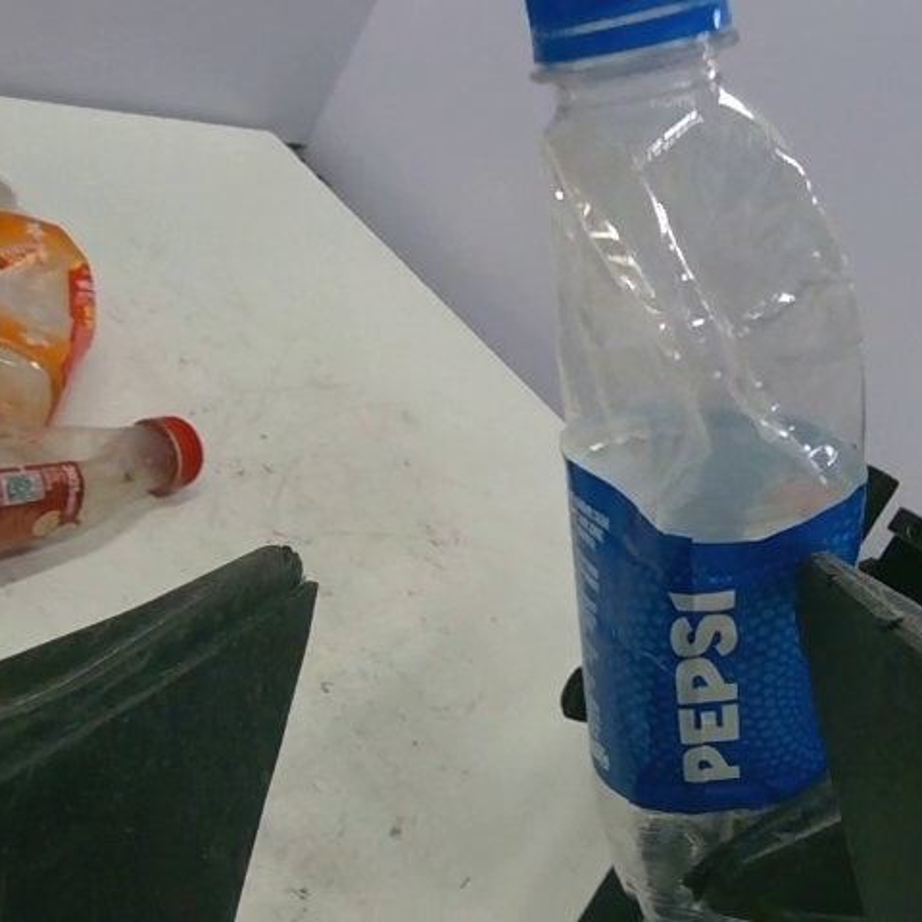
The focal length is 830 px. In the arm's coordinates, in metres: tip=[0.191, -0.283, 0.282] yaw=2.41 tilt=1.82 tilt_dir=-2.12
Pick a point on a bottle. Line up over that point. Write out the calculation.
Bottle: at (707, 306)
Going straight down, the gripper lands: below the picture
Error right in the picture ≈ -0.003 m
Error up in the picture ≈ 0.014 m
Picture right, in the arm's axes = (cos(yaw), sin(yaw)) = (cos(2.41), sin(2.41)) = (-0.744, 0.668)
Picture up, in the arm's axes = (-sin(yaw), cos(yaw)) = (-0.668, -0.744)
Move = error right × picture right + error up × picture up = -0.003 × (-0.744, 0.668) + 0.014 × (-0.668, -0.744) = (-0.007, -0.012) m
Goal = tip + move = (0.191, -0.283) + (-0.007, -0.012) = (0.184, -0.295) m
Length of the move = √((-0.007)² + (-0.012)²) = 0.014 m
Already lined up (within 0.02 m)? 0.014 < 0.02, so yes
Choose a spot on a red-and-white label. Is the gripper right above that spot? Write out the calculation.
Red-and-white label: at (18, 500)
Going straight down, the gripper lands: below the picture
Error right in the picture ≈ -0.131 m
Error up in the picture ≈ 0.164 m
Picture right, in the arm's axes = (cos(yaw), sin(yaw)) = (cos(2.41), sin(2.41)) = (-0.744, 0.668)
Picture up, in the arm's axes = (-sin(yaw), cos(yaw)) = (-0.668, -0.744)
Move = error right × picture right + error up × picture up = -0.131 × (-0.744, 0.668) + 0.164 × (-0.668, -0.744) = (-0.012, -0.210) m
Goal = tip + move = (0.191, -0.283) + (-0.012, -0.210) = (0.179, -0.493) m
Length of the move = √((-0.012)² + (-0.210)²) = 0.210 m
Lined up (within 0.02 m)? 0.210 ≥ 0.02, so no
